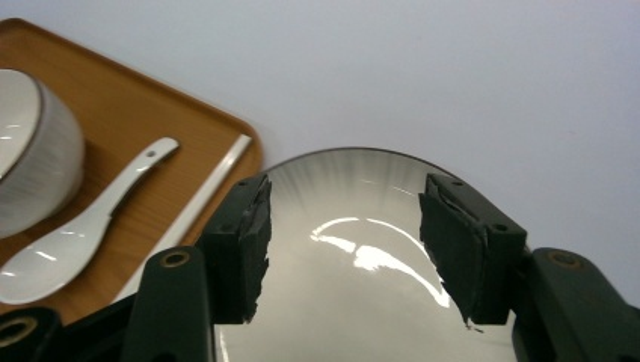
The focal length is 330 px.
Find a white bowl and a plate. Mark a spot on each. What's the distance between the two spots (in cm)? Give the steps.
White bowl: at (41, 133), depth ≈ 18.7 cm
Plate: at (356, 305), depth ≈ 17.9 cm
Gap across the image ≈ 20.4 cm
Depth gap = 18.7 - 17.9 = 0.8 cm
Distance = sqrt(gap across the image^2 + depth gap^2) = sqrt(20.4^2 + 0.8^2) = 20.4 cm
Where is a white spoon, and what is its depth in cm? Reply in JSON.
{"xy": [52, 260], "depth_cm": 20.3}
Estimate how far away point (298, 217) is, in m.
0.200
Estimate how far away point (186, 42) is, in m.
0.306
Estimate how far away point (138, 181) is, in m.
0.235
